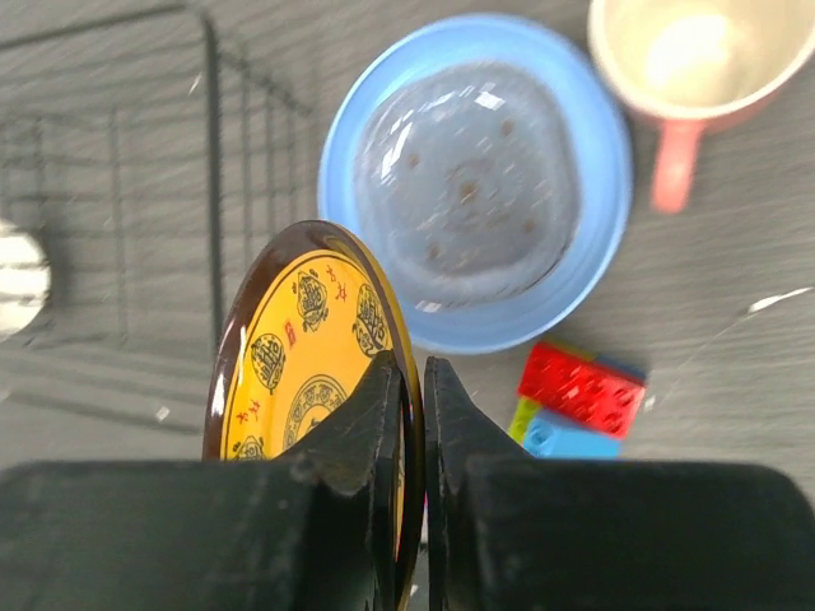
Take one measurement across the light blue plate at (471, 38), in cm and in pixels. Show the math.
Real span: about 19.4 cm
Edges: (389, 50), (577, 303)
Span in the image = sqrt((577 - 389)^2 + (303 - 50)^2) = 315 px
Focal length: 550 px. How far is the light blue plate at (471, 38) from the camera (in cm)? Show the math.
Depth = focal length * real span / span in the image = 550 * 19.4 / 315 = 33.9 cm
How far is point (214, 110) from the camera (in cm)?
30.1
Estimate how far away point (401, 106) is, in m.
0.357
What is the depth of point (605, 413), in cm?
29.8
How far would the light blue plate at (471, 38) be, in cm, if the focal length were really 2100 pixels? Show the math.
Depth = focal length * real span / span in the image = 2100 * 19.4 / 315 = 129.3 cm
